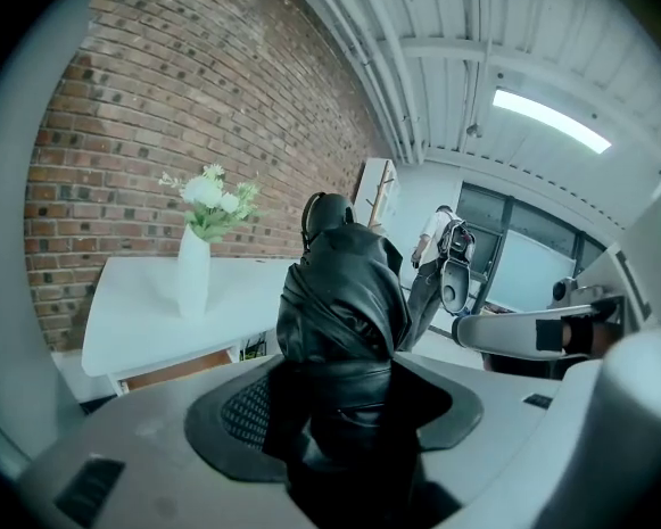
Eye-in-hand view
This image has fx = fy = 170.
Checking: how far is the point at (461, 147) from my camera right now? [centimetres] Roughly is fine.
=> 193 cm
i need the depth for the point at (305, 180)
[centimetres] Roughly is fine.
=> 115 cm
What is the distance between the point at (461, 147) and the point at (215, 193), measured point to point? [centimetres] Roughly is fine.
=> 320 cm
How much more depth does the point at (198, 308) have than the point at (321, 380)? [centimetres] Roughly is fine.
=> 25 cm
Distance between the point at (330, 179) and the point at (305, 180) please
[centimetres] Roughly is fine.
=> 31 cm
